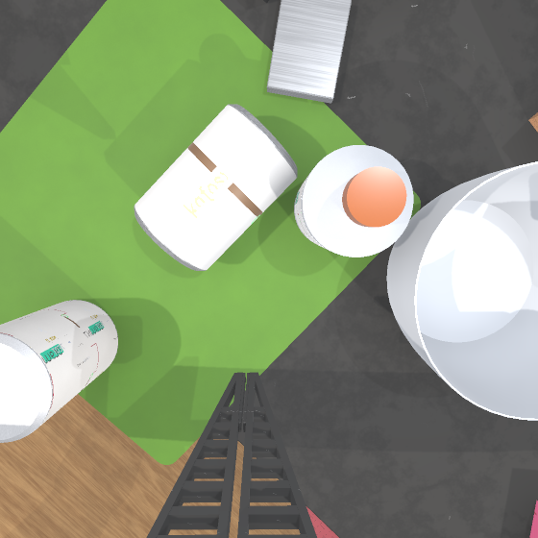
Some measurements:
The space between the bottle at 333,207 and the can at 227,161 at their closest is 0.006 metres.
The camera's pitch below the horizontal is 83 degrees.
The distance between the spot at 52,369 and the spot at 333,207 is 0.206 metres.
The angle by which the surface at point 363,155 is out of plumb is 37 degrees.
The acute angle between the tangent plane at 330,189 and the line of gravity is 37 degrees.
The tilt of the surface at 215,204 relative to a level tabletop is 18 degrees.
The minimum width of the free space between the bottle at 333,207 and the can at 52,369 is 0.188 metres.
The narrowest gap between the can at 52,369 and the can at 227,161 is 0.095 metres.
